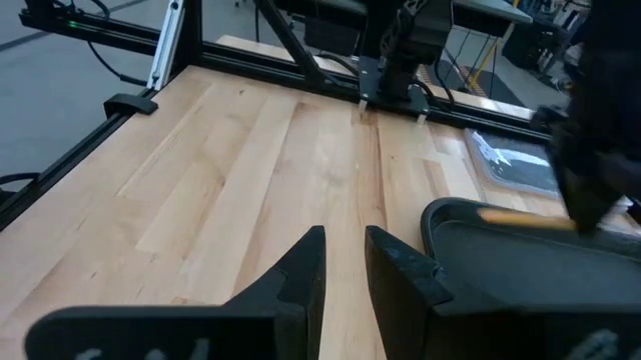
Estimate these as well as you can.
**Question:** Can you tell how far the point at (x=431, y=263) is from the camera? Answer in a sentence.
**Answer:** I'd estimate 3.1 inches.

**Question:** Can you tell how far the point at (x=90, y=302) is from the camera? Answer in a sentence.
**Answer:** I'd estimate 9.2 inches.

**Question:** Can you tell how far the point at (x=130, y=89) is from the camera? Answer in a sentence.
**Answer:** I'd estimate 20.2 inches.

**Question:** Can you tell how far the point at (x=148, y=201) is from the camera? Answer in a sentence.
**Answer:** I'd estimate 12.4 inches.

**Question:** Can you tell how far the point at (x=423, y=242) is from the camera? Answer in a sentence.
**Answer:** I'd estimate 12.9 inches.

